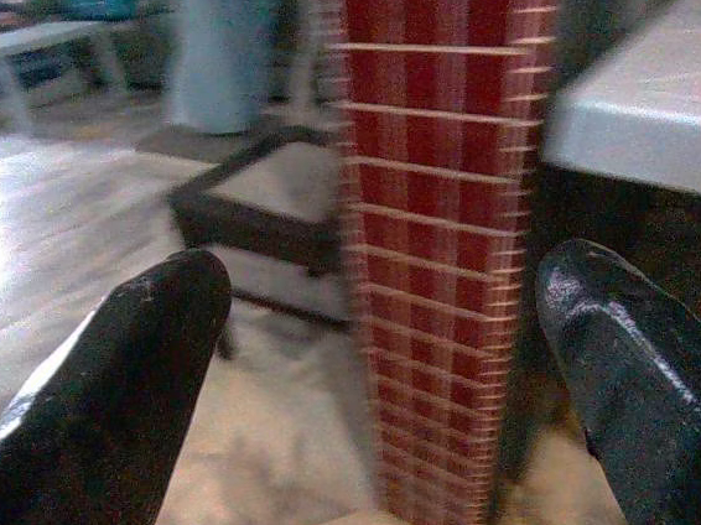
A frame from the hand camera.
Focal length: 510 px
Would you say the dark low bench at pixel column 268, row 209 is behind the red tiled pillar at pixel column 440, row 201, depth-wise, from the camera's view? Reply YES or NO.
YES.

Work out how far point column 181, row 327 is from the camera's viewpoint. (in mm) Digits only.
79

Of point column 278, row 191 and point column 634, row 379, which has the smaller depth?
point column 634, row 379

How far apart, point to point, are point column 278, row 191 and the red tiled pillar at pixel column 440, row 201? (in mm) Digits only.
581

